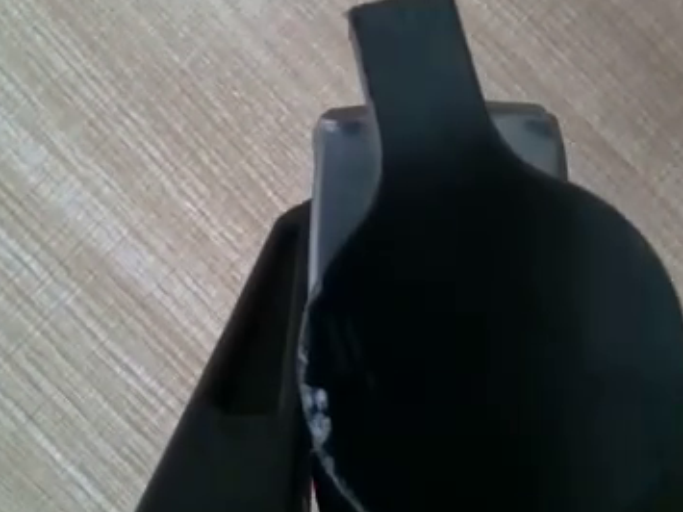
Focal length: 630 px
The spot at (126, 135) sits 20 cm from the camera.
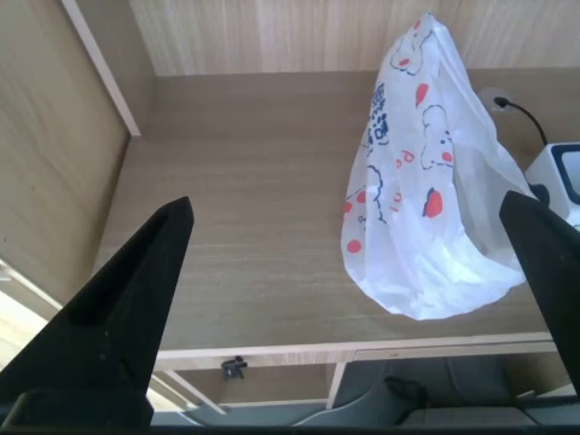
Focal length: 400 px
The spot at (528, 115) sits 62 cm from the camera.
